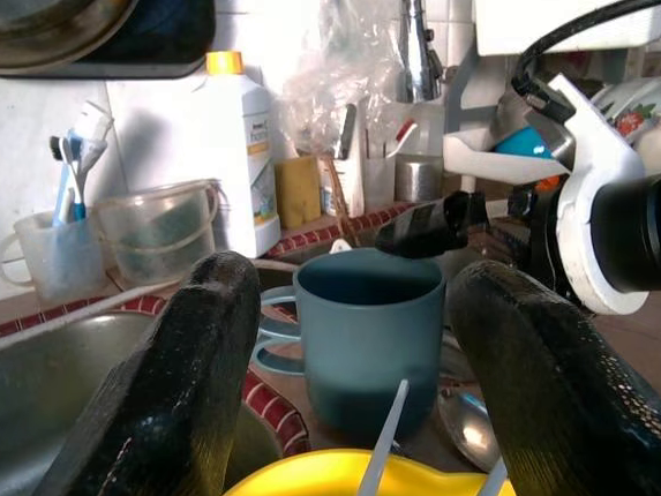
Looking at this photo, what's the depth of pixel <653, 260>?
(A) 30.2 in
(B) 7.0 in
(C) 3.4 in
(D) 14.6 in
Answer:
B
For this image, is the camera closer to pixel <504, 410> or not, when compared with pixel <118, 278>?
(A) Yes
(B) No
Answer:
A
1 in — is pixel <194, 298> closer than that to the camera?
(A) Yes
(B) No
Answer:
B
Give me the range from the camera to pixel <327, 355>.
(A) 4.7 in
(B) 9.8 in
Answer:
B
How far do you reckon pixel <653, 260> is from pixel <504, 410>?
(A) 3.1 in
(B) 5.3 in
(C) 1.9 in
Answer:
B
Tell me the distance between the camera and pixel <388, 200>.
(A) 19.3 in
(B) 28.6 in
Answer:
B
Pixel <337, 423> — depth?
(A) 10.5 in
(B) 21.6 in
Answer:
A
What's the 3D distance pixel <337, 423> to pixel <388, 200>?
(A) 19.6 in
(B) 31.1 in
(C) 49.2 in
Answer:
A
